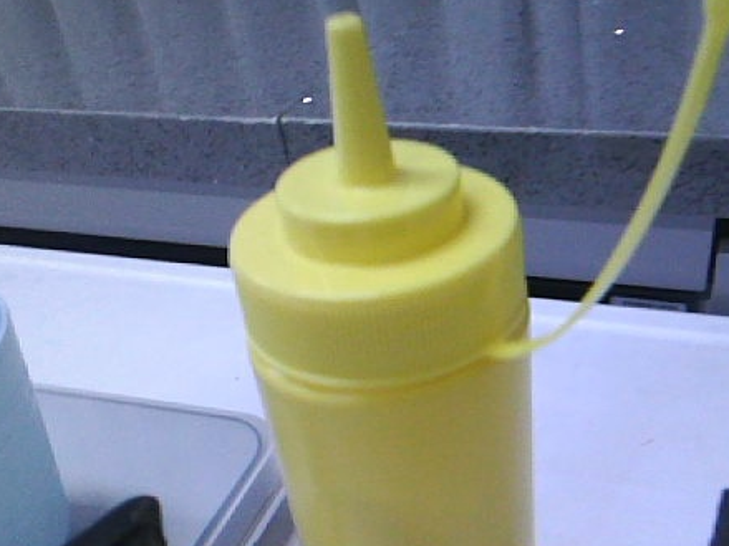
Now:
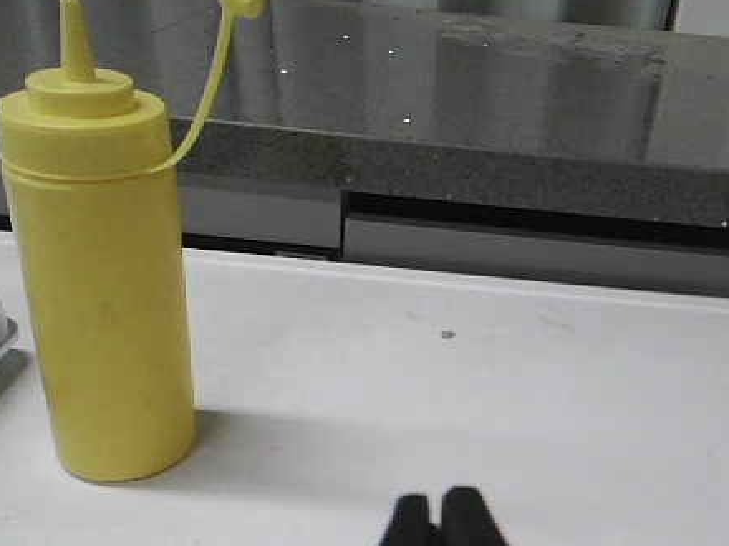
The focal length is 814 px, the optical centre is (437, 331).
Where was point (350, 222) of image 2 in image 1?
[725, 257]
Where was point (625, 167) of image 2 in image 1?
out of view
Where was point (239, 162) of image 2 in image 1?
[571, 184]
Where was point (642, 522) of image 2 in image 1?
out of view
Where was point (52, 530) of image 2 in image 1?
out of view
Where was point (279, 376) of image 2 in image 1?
[649, 543]
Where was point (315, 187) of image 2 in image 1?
[680, 215]
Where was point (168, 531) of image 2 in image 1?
out of view
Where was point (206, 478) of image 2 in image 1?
out of view
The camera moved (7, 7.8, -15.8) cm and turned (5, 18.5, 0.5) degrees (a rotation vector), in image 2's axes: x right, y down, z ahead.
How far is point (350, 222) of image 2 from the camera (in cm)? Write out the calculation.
Match in image 1: (725, 257)
Lens distortion: small
Without the rotation = (725, 257) rotated by (-5, -18.5, -0.5) degrees = (450, 330)
Disparity in y = 330 − 222 = 108 px
Pixels from centre = 330 − 331 = -1 px
Depth = (focal length × move down − pixels from centre × move ahead) ÷ disparity = (814 × 7.8 − (-1) × (-15.8)) ÷ 108 = (6349.2 − 15.8) ÷ 108 = 6333.4 ÷ 108 = 58.6 cm
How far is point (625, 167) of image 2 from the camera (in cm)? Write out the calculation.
Match in image 1: out of view, so can't triangulate
Estimated depth ≈ 53.7 cm
